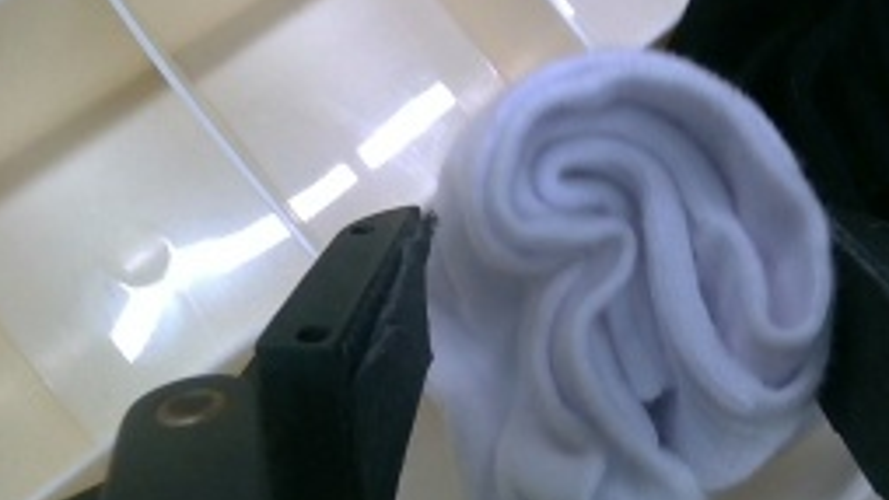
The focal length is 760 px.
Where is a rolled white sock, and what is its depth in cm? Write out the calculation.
Location: (624, 302)
Edges: (486, 110), (727, 487)
Size in the image = sqrt((727 - 486)**2 + (487 - 110)**2) = 447 px
Actual size ~ 5.7 cm
Distance from the camera = focal length * actual size / size in the image = 760 * 5.7 / 447 = 9.7 cm
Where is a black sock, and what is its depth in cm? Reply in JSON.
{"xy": [876, 57], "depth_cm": 11.9}
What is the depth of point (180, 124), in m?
0.16
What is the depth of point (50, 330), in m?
0.15
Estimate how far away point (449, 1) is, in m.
0.17
